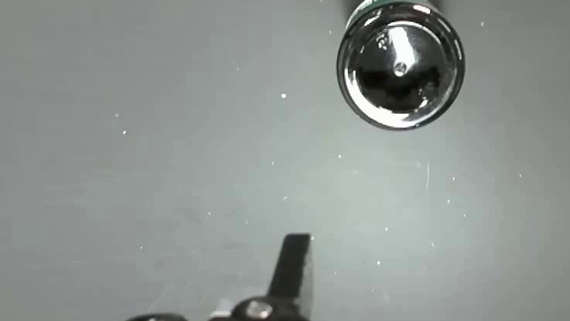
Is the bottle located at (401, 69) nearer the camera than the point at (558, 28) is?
Yes.
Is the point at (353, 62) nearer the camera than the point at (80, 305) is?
Yes.
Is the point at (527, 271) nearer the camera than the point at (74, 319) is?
Yes.
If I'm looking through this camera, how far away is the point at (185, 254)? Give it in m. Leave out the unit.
0.468
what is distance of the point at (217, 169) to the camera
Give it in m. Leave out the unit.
0.438
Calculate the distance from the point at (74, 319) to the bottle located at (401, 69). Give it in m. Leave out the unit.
0.372
